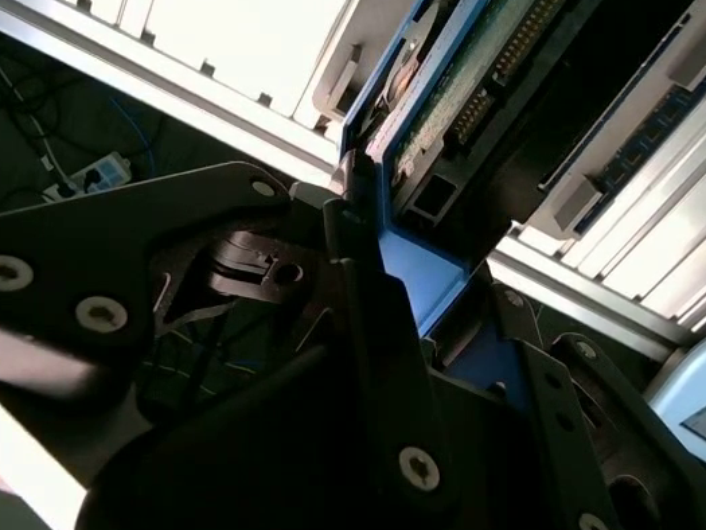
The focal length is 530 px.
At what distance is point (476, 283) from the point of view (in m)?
0.132

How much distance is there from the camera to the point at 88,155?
1.277 m

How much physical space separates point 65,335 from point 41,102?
1.388 meters

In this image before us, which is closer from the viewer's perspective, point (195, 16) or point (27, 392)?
point (27, 392)

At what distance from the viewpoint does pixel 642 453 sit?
3.82 inches

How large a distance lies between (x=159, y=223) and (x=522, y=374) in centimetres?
6.9

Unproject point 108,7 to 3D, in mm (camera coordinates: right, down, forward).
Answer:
(-148, -156, 317)

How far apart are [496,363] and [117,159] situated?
4.385 feet

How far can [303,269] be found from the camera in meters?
0.115

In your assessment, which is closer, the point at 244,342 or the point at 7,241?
the point at 7,241

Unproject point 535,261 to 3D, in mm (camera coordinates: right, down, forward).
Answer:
(139, -3, 400)

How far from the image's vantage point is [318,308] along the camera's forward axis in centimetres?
10.0

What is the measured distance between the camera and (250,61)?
1.086ft

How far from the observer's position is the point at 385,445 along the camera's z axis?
67mm

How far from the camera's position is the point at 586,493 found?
7.6 centimetres

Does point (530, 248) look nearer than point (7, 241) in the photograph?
No

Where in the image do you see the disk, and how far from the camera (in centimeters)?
(474,102), 12.3 centimeters

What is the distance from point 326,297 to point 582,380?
0.059 metres
